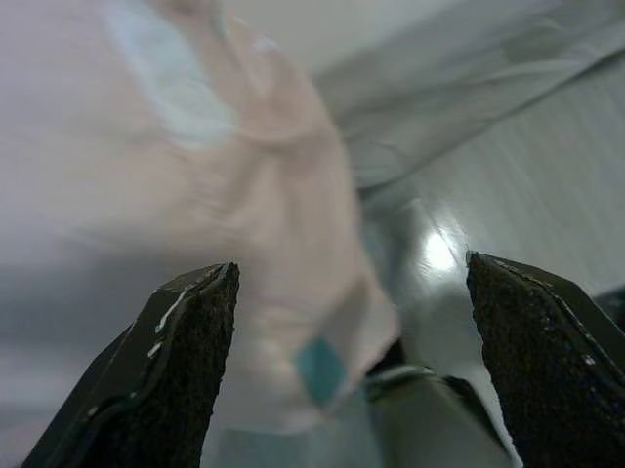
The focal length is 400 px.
Question: How far is the point at (570, 347) from where the picture was taken (cm)? Format: JSON
Answer: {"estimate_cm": 6.5}

Question: How far is the point at (284, 304) from where the picture was taken (cm)? Format: JSON
Answer: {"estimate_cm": 15.6}

Question: Determine the distance from the point at (570, 347) to the point at (186, 56). (Unit: cm) Format: JSON
Answer: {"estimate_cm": 13.0}

Question: From the camera, how far is the point at (375, 414) (cm)? Format: JSON
Answer: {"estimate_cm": 31.5}

Question: In terms of depth, which comes first from the camera: the point at (186, 56) or the point at (413, 283)? Format: JSON
Answer: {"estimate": "point at (186, 56)"}

Question: Measure the straight-line distance from the point at (233, 256) to the point at (375, 414). (Unit: cm) Format: JSON
Answer: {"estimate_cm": 24.1}

